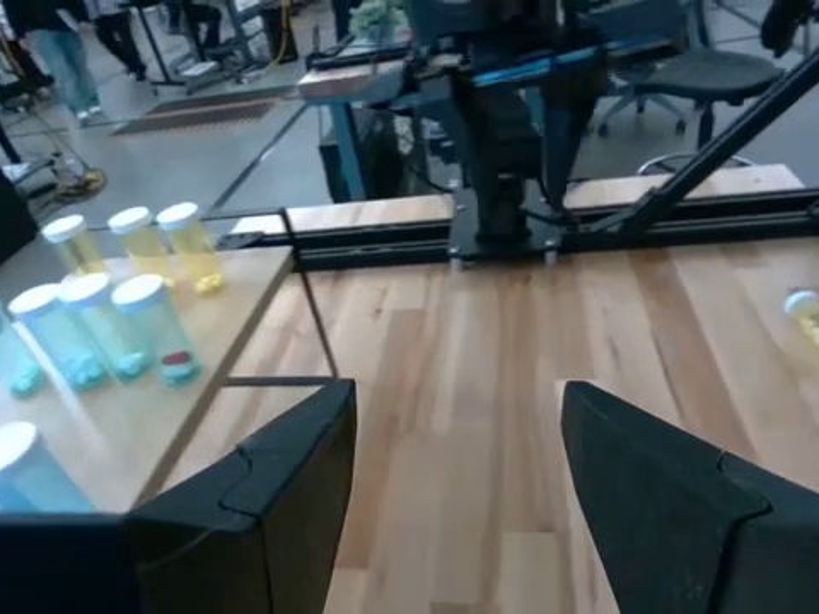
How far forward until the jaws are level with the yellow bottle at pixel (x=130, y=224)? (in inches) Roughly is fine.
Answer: 11 inches.
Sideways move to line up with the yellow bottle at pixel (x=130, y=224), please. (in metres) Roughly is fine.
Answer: 0.21 metres to the left.
